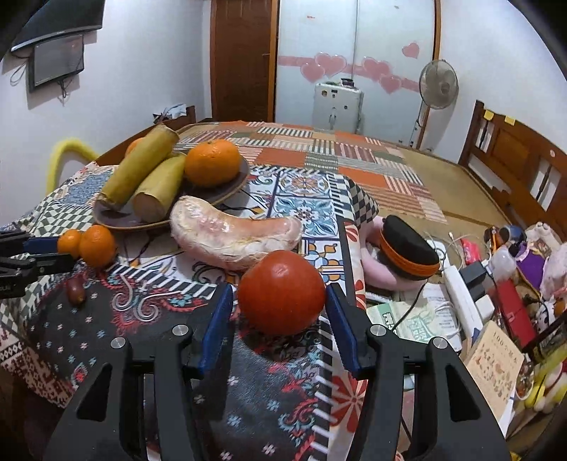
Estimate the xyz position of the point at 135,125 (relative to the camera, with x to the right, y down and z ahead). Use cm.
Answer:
(-118.9, -92.5, 139.1)

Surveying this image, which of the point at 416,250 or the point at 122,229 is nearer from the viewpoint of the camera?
the point at 122,229

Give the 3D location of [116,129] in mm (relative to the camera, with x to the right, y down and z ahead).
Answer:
(-1219, -803, 1188)

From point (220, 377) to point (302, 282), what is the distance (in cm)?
7.2

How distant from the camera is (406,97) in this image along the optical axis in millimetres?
1482

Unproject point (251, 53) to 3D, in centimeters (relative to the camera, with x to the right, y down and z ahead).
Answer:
(-30.5, -216.1, 192.7)

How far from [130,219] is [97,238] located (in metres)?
0.056

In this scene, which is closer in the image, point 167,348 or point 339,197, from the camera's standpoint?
point 167,348

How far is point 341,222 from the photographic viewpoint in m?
0.209

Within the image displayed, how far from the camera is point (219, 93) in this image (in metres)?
2.340

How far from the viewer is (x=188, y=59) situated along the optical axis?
1742 millimetres

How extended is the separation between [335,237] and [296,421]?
15.1 cm

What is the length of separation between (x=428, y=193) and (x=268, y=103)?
1.719m

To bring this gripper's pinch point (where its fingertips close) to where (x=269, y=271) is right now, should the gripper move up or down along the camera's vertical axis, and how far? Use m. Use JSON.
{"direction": "up", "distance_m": 0.019}

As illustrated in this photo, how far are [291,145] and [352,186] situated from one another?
0.695 meters

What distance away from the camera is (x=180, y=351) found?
6.4 centimetres

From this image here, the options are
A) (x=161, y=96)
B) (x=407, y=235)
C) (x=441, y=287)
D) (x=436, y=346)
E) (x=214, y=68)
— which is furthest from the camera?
(x=214, y=68)

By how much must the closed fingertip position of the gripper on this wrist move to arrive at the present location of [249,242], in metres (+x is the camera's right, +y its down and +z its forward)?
(-0.021, -0.032, 0.025)

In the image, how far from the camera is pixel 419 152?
1.099m

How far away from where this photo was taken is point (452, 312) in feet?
1.007

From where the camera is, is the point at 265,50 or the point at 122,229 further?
the point at 265,50

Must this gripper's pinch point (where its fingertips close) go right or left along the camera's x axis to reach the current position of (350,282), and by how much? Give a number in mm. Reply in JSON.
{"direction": "right", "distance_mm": 54}

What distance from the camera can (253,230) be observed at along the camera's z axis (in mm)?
164

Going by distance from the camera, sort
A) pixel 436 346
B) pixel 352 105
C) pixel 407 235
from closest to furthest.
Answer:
1. pixel 436 346
2. pixel 407 235
3. pixel 352 105

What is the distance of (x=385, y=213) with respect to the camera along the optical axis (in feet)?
1.838

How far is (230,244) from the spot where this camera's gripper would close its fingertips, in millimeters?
50

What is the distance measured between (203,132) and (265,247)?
1165 millimetres
